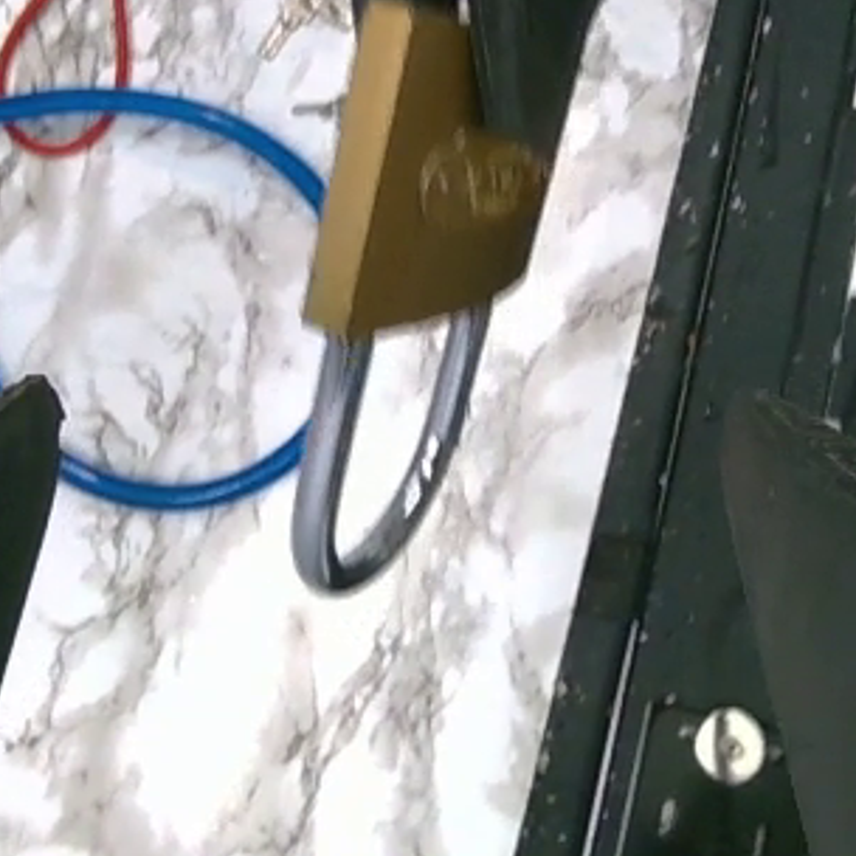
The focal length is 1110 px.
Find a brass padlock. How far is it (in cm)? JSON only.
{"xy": [435, 204], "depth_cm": 16.9}
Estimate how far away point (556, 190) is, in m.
0.510
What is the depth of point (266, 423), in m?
0.494
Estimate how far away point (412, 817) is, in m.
0.464
